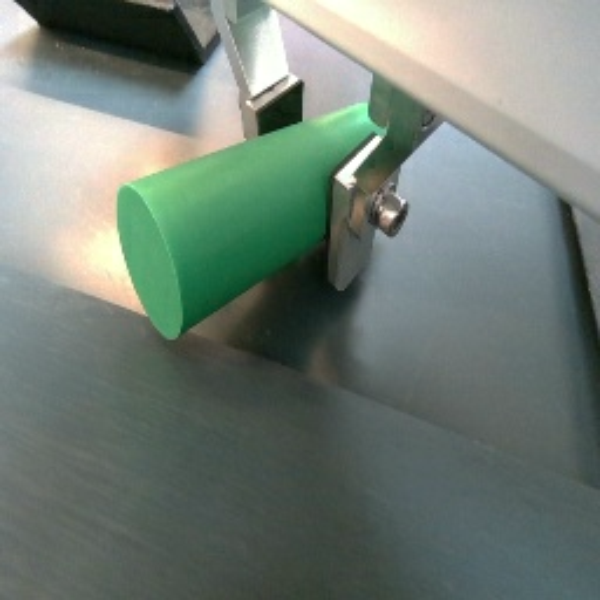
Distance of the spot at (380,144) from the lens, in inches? 4.7 in.
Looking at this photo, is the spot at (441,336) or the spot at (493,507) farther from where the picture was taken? The spot at (441,336).
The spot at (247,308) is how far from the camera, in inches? 5.6 in.
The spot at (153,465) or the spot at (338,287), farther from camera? The spot at (338,287).
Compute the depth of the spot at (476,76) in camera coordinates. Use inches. 2.4 in.
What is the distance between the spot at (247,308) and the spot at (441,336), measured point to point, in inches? 3.0 in.
